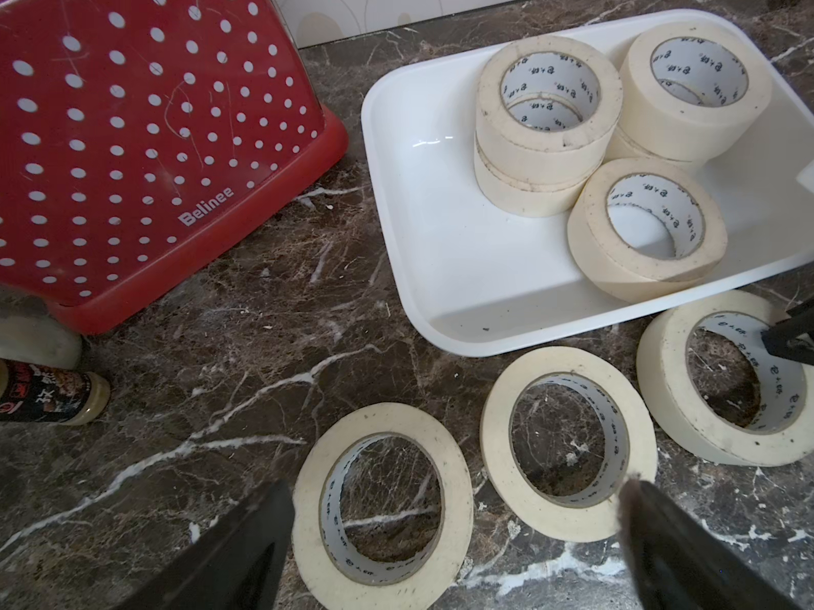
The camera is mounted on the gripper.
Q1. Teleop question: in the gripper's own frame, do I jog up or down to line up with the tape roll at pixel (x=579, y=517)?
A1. down

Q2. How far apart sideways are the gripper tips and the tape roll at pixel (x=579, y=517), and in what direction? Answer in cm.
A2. 7.7 centimeters to the right

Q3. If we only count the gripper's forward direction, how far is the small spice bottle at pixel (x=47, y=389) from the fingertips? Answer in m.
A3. approximately 0.123 meters

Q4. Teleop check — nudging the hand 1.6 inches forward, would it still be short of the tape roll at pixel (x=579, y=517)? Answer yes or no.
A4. yes

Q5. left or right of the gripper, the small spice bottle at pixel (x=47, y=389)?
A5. left

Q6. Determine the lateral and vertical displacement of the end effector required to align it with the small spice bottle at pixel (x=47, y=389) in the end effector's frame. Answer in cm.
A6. 28.0 centimeters to the left, then 6.8 centimeters down

